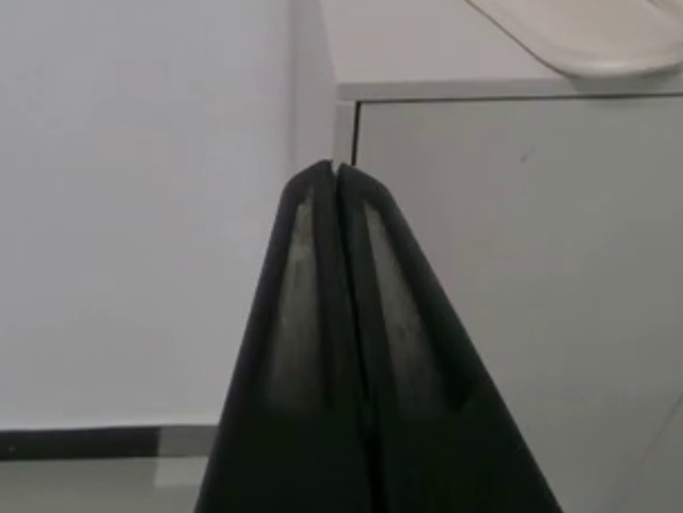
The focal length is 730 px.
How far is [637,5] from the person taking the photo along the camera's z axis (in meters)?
0.390

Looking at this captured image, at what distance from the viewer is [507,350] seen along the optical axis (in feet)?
1.670

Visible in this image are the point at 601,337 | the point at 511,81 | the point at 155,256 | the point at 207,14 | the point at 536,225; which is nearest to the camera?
the point at 511,81

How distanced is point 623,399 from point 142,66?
0.490 m

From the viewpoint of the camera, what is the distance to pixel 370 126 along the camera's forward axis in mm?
367

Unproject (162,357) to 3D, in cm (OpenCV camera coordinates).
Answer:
(-23.4, 13.0, 93.4)

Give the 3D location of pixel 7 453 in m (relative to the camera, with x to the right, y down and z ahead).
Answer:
(-0.482, 0.284, 1.022)

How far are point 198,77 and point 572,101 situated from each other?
1.303ft

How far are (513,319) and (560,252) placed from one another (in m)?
0.061

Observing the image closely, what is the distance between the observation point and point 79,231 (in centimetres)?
77.5

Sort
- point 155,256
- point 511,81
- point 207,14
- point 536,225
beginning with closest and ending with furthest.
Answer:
point 511,81 < point 536,225 < point 207,14 < point 155,256

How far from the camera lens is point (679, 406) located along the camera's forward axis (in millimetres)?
584

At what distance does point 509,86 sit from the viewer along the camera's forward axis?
363mm

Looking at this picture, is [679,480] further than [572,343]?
Yes

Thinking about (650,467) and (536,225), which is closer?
(536,225)

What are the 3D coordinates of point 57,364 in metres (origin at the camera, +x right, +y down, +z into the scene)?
(-0.368, 0.139, 0.918)

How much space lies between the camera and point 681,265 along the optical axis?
473 mm

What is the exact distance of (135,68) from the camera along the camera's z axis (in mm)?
655

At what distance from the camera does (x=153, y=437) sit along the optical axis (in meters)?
1.042

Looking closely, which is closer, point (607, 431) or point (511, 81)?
point (511, 81)

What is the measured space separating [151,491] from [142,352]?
238mm

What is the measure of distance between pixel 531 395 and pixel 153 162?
0.422 metres

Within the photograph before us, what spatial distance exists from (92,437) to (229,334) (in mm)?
287
